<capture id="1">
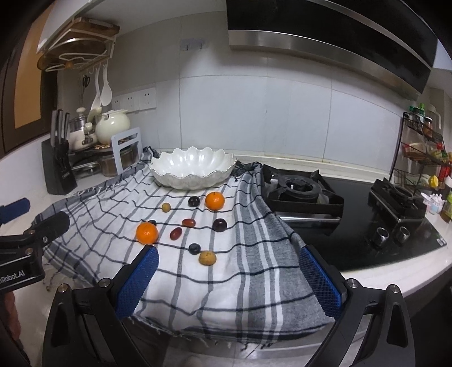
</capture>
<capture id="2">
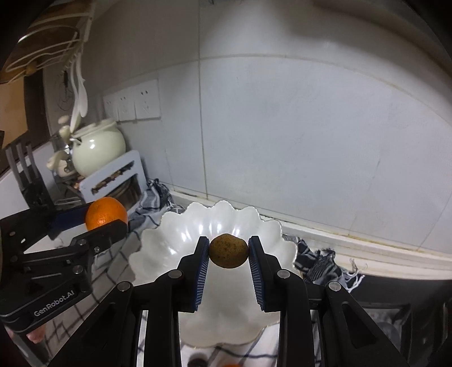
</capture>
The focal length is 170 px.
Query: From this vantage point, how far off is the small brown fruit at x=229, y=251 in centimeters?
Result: About 10.6 cm from the camera.
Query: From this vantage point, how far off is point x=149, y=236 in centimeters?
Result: Close to 29.9 cm.
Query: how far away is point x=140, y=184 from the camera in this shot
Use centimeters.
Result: About 43.1 cm from the camera.
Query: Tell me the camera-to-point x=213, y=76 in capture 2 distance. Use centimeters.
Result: Approximately 25.2 cm.
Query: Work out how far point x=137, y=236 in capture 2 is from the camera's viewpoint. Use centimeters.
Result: Looks like 35.6 cm.
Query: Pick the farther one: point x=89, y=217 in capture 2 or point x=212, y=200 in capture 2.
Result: Point x=212, y=200 in capture 2 is further away.
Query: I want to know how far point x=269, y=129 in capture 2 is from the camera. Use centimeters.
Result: Close to 27.0 cm.
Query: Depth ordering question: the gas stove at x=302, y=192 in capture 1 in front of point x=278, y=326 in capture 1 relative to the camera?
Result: No.
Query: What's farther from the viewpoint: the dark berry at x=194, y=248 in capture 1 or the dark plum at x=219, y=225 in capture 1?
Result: The dark plum sits farther back.
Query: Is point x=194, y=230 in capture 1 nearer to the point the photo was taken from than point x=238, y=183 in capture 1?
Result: Yes.
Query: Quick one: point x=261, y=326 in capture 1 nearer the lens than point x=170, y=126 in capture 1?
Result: Yes.
